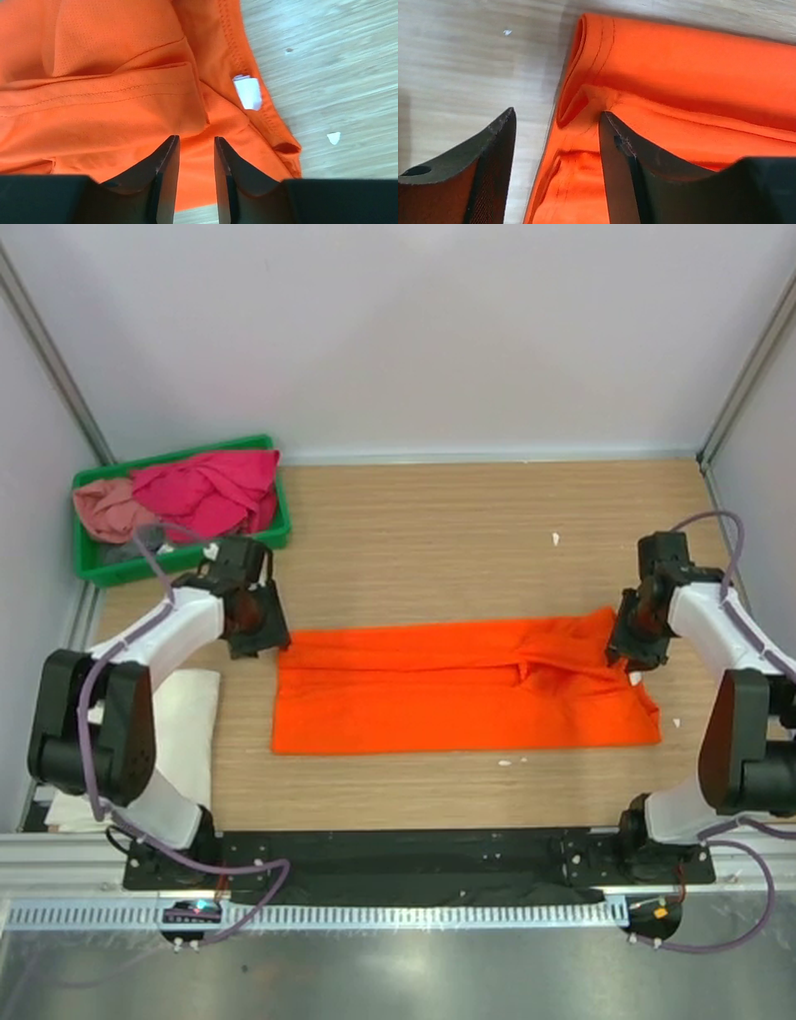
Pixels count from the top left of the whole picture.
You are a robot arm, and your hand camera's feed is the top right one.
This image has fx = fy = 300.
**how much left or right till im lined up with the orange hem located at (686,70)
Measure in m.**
0.076 right

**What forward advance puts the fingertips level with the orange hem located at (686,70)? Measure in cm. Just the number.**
3.5

